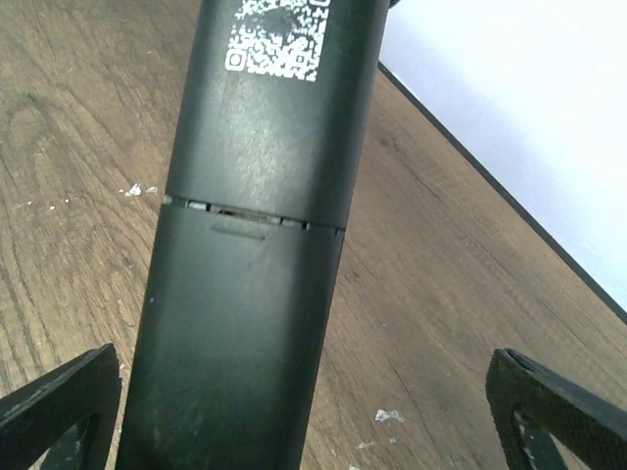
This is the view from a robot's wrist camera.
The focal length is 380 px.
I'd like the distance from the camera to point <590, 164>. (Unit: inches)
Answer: 16.0 in
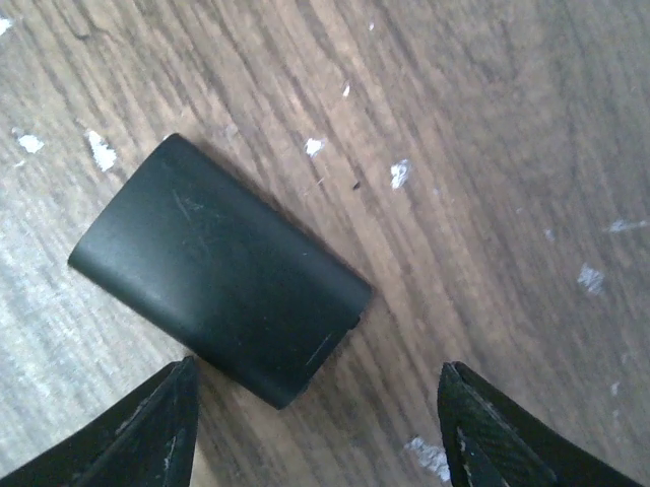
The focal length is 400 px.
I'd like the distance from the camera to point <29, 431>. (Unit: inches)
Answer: 3.8 in
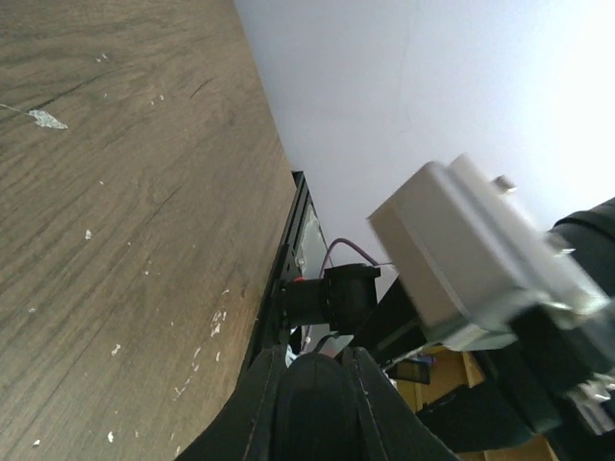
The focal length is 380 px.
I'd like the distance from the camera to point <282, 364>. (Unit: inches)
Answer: 3.3 in
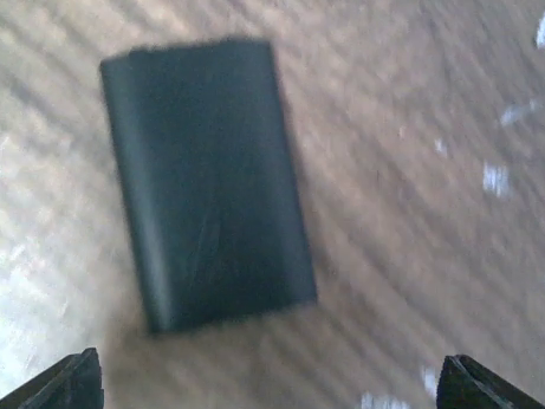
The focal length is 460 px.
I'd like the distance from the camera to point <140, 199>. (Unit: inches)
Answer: 3.9 in
